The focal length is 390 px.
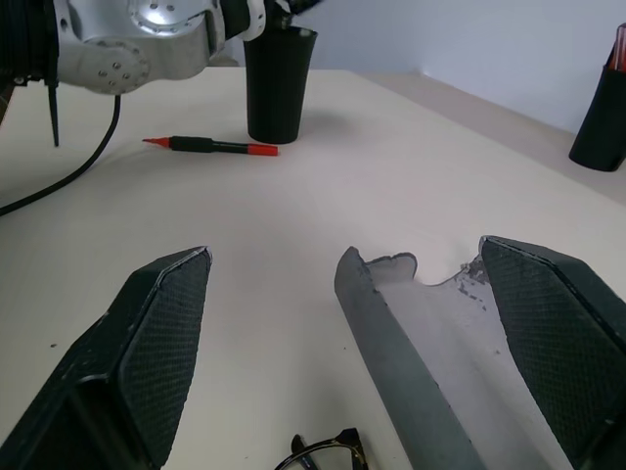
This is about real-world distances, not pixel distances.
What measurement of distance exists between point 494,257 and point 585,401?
0.037m

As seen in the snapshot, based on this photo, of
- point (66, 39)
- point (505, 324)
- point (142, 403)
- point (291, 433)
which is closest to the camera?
point (142, 403)

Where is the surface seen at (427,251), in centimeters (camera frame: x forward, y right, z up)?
(30.8, 9.2, -1.5)

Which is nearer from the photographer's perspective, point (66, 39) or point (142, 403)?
point (142, 403)

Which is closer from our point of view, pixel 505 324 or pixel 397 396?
pixel 505 324

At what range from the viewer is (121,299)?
0.068 metres

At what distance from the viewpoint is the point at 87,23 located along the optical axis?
10.38 inches

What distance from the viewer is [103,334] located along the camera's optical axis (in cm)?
6.1

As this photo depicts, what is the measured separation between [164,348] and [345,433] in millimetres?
125

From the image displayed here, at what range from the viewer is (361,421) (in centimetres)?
18.5

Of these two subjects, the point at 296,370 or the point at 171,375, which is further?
the point at 296,370

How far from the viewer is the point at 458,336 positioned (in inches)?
9.45

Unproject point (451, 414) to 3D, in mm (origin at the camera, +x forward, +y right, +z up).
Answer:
(158, 57, -74)

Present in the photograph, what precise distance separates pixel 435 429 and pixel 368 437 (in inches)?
1.33

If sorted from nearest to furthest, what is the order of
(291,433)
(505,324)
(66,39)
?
(505,324), (291,433), (66,39)

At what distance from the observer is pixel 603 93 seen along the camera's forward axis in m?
0.491

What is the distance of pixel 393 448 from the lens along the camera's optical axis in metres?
0.176

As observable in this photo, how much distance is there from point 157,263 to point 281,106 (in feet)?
1.217

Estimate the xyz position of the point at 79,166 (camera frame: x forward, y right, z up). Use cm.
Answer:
(34.9, -20.9, 5.9)

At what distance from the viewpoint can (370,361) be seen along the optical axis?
8.18 inches

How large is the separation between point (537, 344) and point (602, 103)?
56.0cm

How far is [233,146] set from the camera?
413 millimetres

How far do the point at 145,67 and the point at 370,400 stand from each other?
0.282 metres
